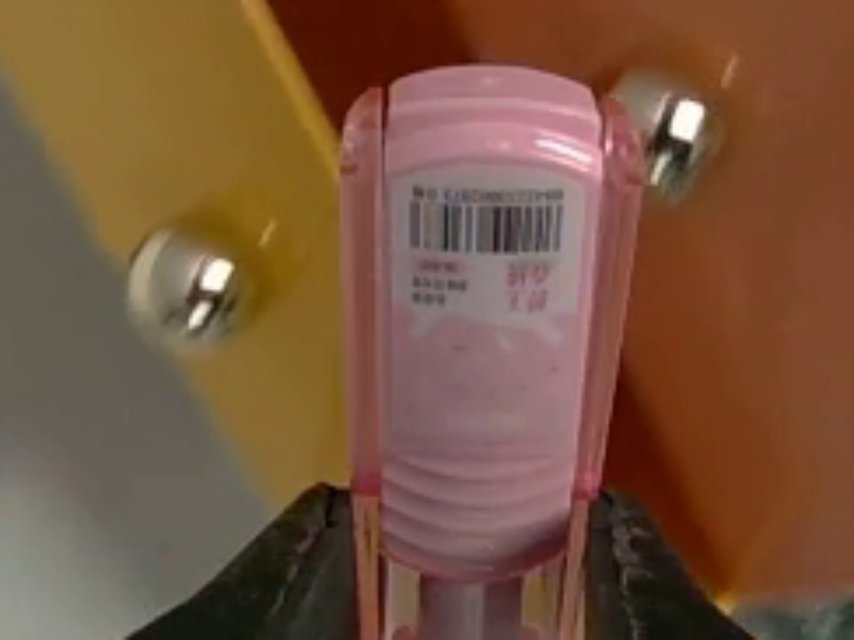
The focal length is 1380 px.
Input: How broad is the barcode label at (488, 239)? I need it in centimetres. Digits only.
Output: 1.7
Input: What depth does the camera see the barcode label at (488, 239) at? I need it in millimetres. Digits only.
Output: 121
